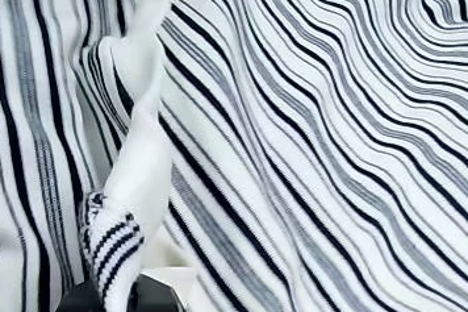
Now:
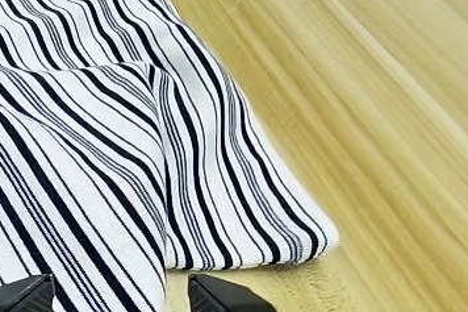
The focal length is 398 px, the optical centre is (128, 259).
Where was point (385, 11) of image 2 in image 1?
out of view
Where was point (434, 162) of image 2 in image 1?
out of view
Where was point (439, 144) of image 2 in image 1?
out of view
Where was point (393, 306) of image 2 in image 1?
out of view
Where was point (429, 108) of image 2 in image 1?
out of view
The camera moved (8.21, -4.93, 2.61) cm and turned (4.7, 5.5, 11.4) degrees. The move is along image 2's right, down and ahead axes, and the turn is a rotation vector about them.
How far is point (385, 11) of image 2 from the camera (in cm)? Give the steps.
Same point in image 1: out of view, so can't triangulate
Depth by eye: about 32.1 cm
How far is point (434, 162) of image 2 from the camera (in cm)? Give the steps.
Same point in image 1: out of view, so can't triangulate
Depth by eye: about 23.1 cm
